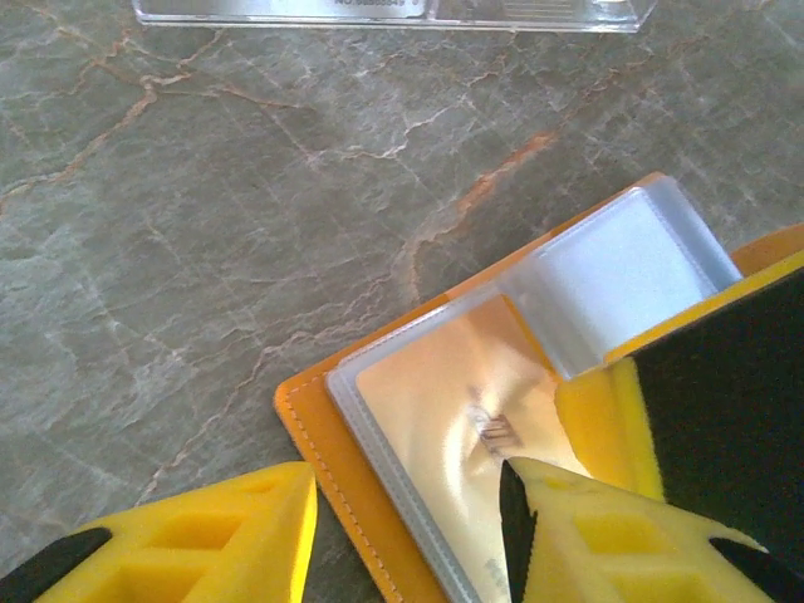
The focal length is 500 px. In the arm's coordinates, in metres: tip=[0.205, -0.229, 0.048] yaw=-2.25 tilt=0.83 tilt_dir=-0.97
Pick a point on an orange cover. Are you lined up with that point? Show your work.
Orange cover: at (358, 499)
Where the gripper would land if lowered straight down: (363, 483)
Error right in the picture ≈ -0.001 m
Error up in the picture ≈ -0.003 m
Picture right, in the arm's axes = (cos(yaw), sin(yaw)) = (cos(-2.25), sin(-2.25)) = (-0.628, -0.778)
Picture up, in the arm's axes = (-sin(yaw), cos(yaw)) = (0.778, -0.628)
Move = error right · picture right + error up · picture up = -0.001 · (-0.628, -0.778) + (-0.003) · (0.778, -0.628) = (-0.002, 0.003) m
Target = tip + move = (0.205, -0.229) + (-0.002, 0.003) = (0.203, -0.226) m
Length of the move = √((-0.002)² + 0.003²) = 0.004 m
Lined up (within 0.02 m)? 0.004 < 0.02, so yes
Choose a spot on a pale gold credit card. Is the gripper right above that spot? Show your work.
Pale gold credit card: at (459, 401)
Where the gripper would land if lowered straight down: (363, 483)
Error right in the picture ≈ 0.025 m
Error up in the picture ≈ 0.022 m
Picture right, in the arm's axes = (cos(yaw), sin(yaw)) = (cos(-2.25), sin(-2.25)) = (-0.628, -0.778)
Picture up, in the arm's axes = (-sin(yaw), cos(yaw)) = (0.778, -0.628)
Move = error right · picture right + error up · picture up = 0.025 · (-0.628, -0.778) + 0.022 · (0.778, -0.628) = (0.001, -0.033) m
Target = tip + move = (0.205, -0.229) + (0.001, -0.033) = (0.206, -0.262) m
Length of the move = √(0.001² + (-0.033)²) = 0.033 m
Lined up (within 0.02 m)? 0.033 ≥ 0.02, so no
